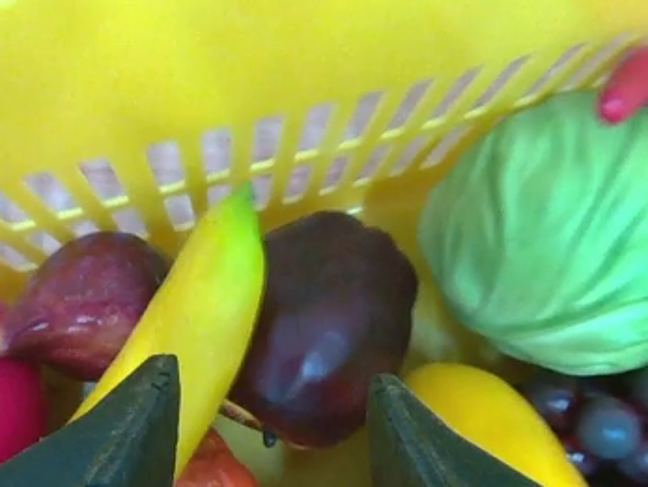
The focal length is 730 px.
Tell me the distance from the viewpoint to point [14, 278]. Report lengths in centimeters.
I'd estimate 26.2 centimeters.

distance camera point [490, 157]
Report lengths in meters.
It's roughly 0.244 meters from the lens.

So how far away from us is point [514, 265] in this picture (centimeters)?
About 23.4 centimeters.

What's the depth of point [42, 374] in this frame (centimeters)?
It's about 23.7 centimeters away.

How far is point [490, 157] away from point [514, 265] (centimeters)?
3.7 centimeters or so.

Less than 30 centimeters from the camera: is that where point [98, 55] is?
yes

